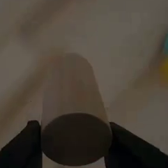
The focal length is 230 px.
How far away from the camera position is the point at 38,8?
256 mm

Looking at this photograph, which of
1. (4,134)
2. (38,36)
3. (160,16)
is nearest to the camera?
(4,134)

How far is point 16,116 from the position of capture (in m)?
0.230

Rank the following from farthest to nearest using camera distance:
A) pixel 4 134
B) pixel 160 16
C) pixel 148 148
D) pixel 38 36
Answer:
pixel 160 16 → pixel 38 36 → pixel 4 134 → pixel 148 148

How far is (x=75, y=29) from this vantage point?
10.15 inches

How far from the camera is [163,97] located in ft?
0.844

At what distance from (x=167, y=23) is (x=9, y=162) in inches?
10.19

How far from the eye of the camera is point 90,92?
0.334 feet

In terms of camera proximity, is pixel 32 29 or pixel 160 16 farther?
pixel 160 16

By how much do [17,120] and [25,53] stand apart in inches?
2.86

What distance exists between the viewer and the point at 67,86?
0.346 ft

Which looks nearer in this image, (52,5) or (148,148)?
(148,148)

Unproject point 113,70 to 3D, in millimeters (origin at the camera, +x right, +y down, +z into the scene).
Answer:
(31, -14, 255)

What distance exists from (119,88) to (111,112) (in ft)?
0.090

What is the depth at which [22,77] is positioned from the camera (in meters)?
0.239

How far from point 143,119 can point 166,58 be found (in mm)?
74

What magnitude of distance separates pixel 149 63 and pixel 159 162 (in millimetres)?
204

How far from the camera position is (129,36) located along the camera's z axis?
266mm

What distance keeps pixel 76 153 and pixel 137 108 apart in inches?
6.77

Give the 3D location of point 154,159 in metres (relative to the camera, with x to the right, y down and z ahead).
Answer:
(0.021, 0.023, 0.072)

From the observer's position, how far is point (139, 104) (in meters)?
0.252

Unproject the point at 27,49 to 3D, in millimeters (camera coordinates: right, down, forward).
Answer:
(-62, -38, 245)

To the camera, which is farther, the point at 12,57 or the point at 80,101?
the point at 12,57
